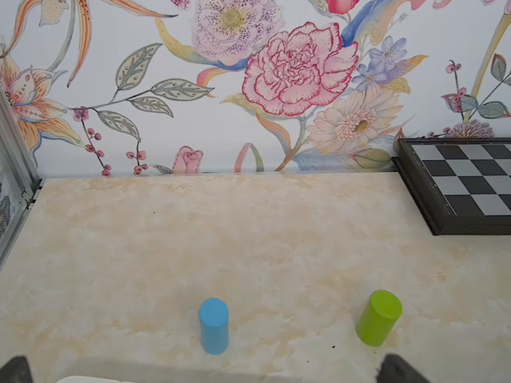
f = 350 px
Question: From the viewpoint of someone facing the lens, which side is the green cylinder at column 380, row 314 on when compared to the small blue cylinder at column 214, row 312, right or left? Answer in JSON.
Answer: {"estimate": "left"}

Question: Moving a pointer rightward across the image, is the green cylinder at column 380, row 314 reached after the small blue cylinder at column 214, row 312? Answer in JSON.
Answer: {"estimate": "yes"}

